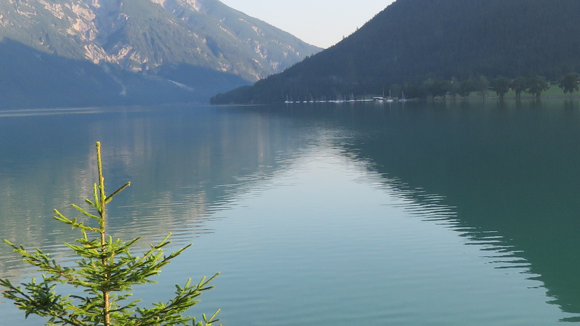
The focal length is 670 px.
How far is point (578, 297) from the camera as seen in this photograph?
78.0 ft

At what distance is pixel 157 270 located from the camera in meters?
8.25

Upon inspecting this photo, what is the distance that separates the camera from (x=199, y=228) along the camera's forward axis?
130ft

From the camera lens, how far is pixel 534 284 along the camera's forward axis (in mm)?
25493

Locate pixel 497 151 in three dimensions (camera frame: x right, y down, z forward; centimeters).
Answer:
(2254, -124, 7114)

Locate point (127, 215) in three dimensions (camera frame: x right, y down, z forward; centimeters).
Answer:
(-1017, 324, 4467)

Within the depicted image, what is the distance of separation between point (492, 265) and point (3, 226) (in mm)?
29825

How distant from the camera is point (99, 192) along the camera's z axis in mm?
8159

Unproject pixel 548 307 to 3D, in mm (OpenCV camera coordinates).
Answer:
(8973, 5002, 22859)

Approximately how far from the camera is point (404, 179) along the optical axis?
180ft

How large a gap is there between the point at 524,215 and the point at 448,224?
5.04 m

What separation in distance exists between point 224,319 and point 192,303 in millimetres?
15529

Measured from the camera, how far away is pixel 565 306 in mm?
22885

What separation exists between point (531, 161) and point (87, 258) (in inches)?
2319

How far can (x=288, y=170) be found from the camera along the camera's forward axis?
217ft

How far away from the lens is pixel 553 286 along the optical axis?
25.2 m
